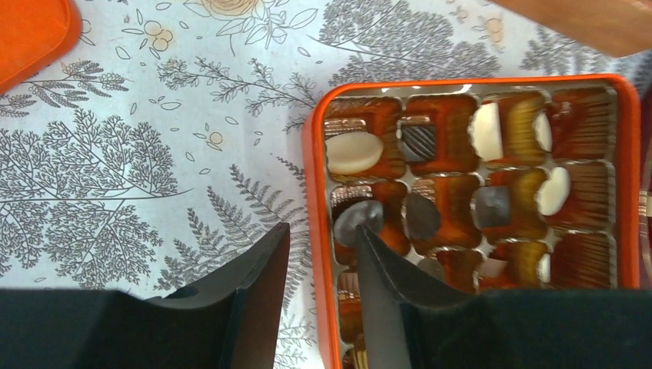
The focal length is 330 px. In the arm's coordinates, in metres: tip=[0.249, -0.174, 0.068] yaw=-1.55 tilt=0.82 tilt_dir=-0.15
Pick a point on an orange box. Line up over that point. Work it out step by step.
Orange box: at (598, 157)
Going straight down, the gripper lands at: (318, 225)
Gap right in the image: about 0.171 m
Gap up in the image: about 0.034 m
Image right, in the arm's axes = (cos(yaw), sin(yaw)) = (cos(-1.55), sin(-1.55)) = (0.021, -1.000)
Image up, in the arm's axes = (-sin(yaw), cos(yaw)) = (1.000, 0.021)
Move = gap right * image right + gap up * image up = 0.171 * (0.021, -1.000) + 0.034 * (1.000, 0.021) = (0.038, -0.170) m
Target = tip + move = (0.249, -0.174) + (0.038, -0.170) = (0.287, -0.344) m
Length of the move = sqrt(0.038^2 + (-0.170)^2) = 0.174 m
Lined up to begin with (within 0.02 m)? 0.174 >= 0.02, so no
